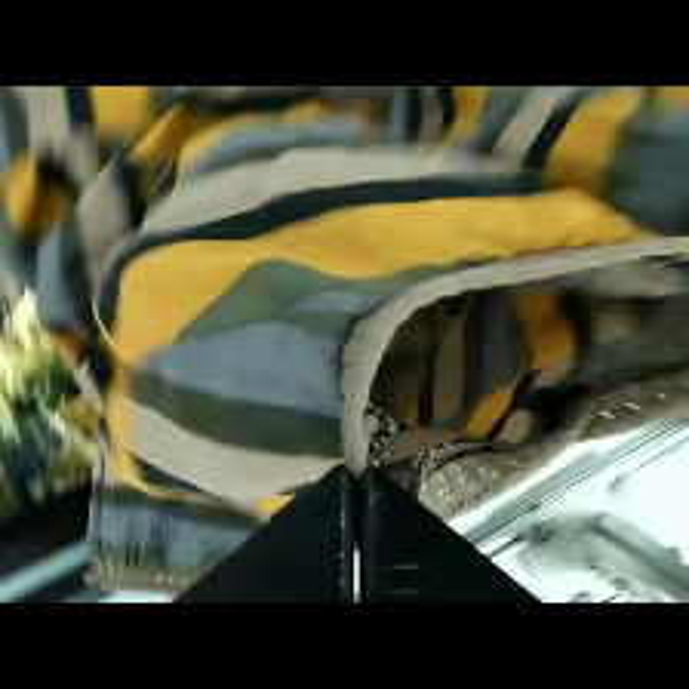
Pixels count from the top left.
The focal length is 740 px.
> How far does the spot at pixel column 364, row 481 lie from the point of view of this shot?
Around 13.9 cm.
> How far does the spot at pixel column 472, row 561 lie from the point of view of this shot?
Around 10.9 cm.
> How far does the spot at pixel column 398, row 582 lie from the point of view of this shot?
Around 10.8 cm.
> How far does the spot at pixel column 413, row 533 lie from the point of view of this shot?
Around 11.8 cm.
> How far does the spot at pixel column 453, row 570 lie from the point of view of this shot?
Around 10.6 cm.
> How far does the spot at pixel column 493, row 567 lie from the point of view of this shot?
Around 10.8 cm.
